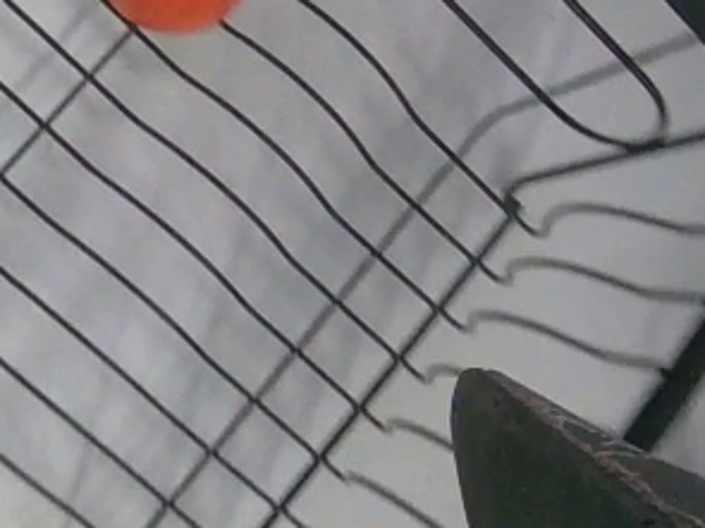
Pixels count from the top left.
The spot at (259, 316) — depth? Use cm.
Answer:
42.6 centimetres from the camera.
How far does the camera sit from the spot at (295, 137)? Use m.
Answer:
I'd estimate 0.435 metres.
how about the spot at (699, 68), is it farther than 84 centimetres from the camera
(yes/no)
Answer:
no
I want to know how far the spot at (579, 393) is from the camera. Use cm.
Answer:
It's about 49.1 centimetres away.
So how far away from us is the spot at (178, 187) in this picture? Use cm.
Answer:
About 41.5 centimetres from the camera.
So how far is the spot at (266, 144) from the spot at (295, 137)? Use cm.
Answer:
They're about 2.2 centimetres apart.
